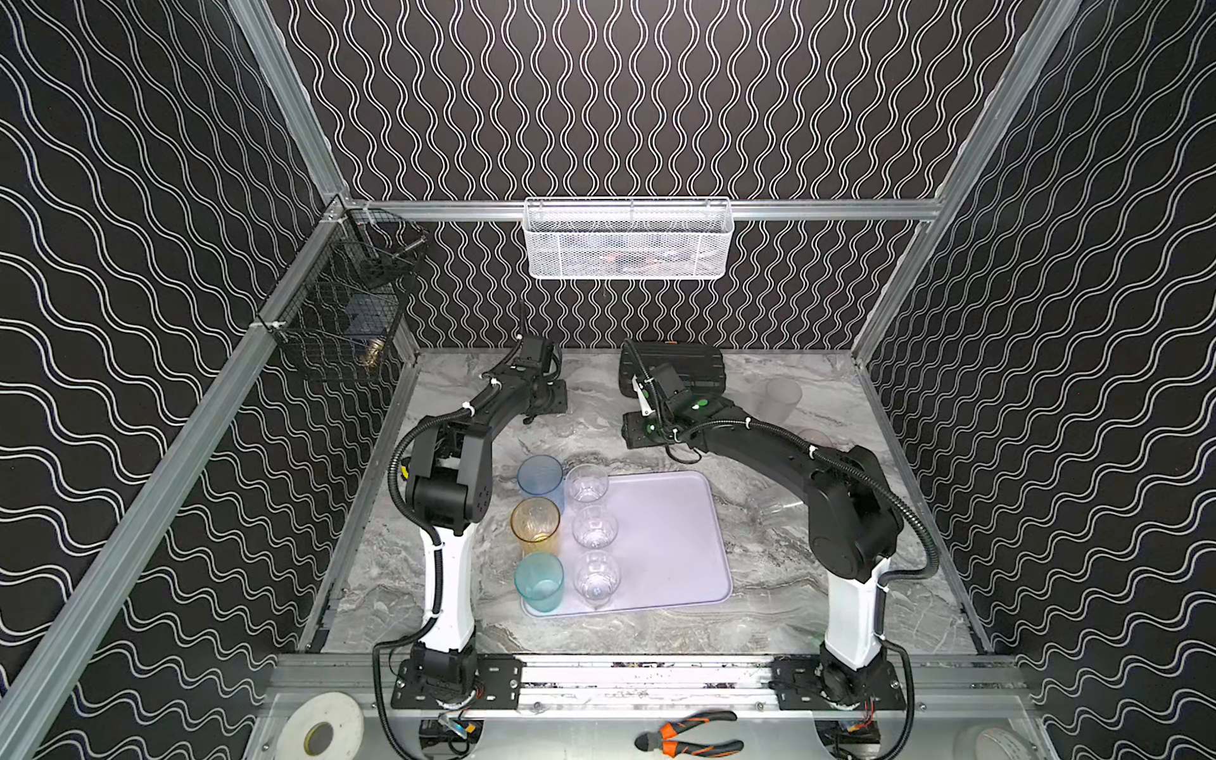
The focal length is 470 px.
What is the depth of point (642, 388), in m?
0.750
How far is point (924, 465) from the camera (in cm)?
102.1
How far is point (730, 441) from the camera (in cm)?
62.6
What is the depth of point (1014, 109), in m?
0.790
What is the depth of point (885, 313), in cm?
113.4
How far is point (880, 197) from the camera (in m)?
0.947
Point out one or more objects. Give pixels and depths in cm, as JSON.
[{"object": "teal plastic cup", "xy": [539, 579], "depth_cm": 85.3}, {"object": "black wire basket", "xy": [338, 310], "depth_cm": 95.2}, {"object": "white wire basket", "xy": [574, 237], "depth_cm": 129.8}, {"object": "lilac plastic tray", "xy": [671, 550], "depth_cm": 89.6}]
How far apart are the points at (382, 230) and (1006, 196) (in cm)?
117.8
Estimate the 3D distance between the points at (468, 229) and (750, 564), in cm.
89.3
